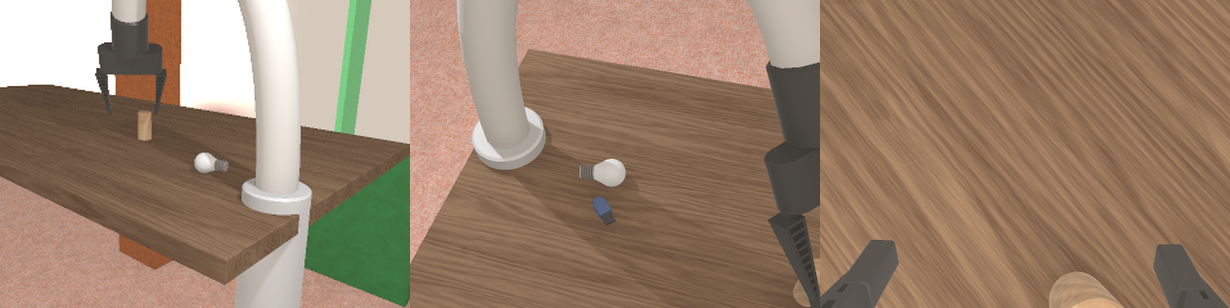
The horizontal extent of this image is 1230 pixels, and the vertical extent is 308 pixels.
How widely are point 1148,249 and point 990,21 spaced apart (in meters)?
0.142

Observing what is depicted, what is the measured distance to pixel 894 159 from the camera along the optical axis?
6.95 inches

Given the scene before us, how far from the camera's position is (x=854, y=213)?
17.2cm

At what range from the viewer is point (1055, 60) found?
18.4 centimetres

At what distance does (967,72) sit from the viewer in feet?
0.603

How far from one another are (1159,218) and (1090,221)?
0.033 metres

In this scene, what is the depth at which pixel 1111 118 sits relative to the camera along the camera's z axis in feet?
0.581

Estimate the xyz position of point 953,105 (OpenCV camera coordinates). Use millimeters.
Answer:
(-37, -25, 181)

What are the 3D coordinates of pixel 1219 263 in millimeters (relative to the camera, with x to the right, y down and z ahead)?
(92, 52, 163)

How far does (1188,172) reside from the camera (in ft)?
0.561

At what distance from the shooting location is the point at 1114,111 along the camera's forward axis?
0.583 ft

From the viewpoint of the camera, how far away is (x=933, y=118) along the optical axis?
0.180 metres

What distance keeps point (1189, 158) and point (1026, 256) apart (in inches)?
3.66

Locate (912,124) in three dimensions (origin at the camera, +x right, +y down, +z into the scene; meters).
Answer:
(-0.057, -0.015, 0.180)

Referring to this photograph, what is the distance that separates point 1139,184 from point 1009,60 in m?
0.091

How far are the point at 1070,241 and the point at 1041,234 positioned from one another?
0.55 inches

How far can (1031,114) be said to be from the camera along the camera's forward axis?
0.586 ft
